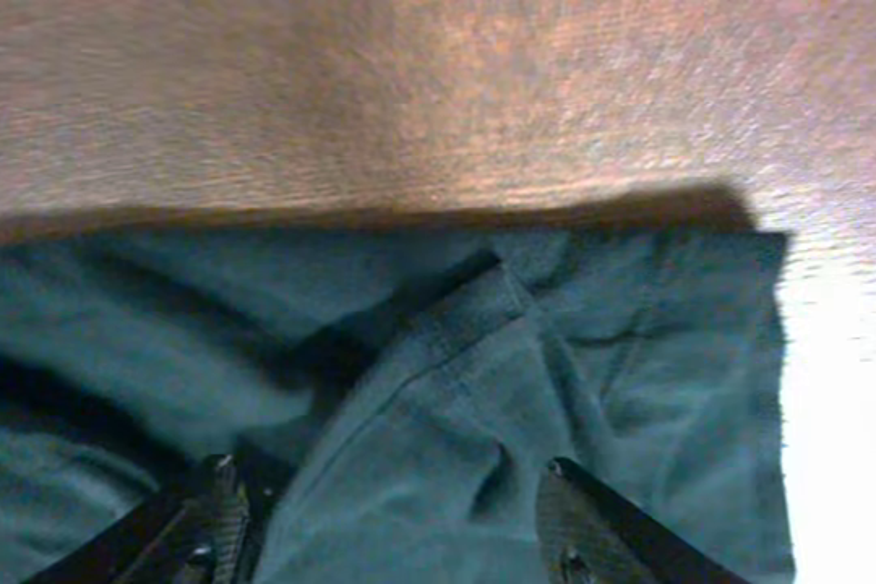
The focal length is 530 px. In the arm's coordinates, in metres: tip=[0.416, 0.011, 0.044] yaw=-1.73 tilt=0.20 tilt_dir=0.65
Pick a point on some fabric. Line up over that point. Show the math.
Fabric: pixel (398, 364)
Where the gripper would land: (414, 370)
Offset right in the picture ≈ -0.004 m
Offset up in the picture ≈ 0.001 m
Picture right, in the arm's axes = (cos(yaw), sin(yaw)) = (cos(-1.73), sin(-1.73)) = (-0.159, -0.987)
Picture up, in the arm's axes = (-sin(yaw), cos(yaw)) = (0.987, -0.159)
Move = offset right * picture right + offset up * picture up = -0.004 * (-0.159, -0.987) + 0.001 * (0.987, -0.159) = (0.002, 0.004) m
Goal = tip + move = (0.416, 0.011) + (0.002, 0.004) = (0.418, 0.015) m
Distance to move = sqrt(0.002^2 + 0.004^2) = 0.004 m
Lined up before the move (within 0.02 m)? 0.004 < 0.02, so yes
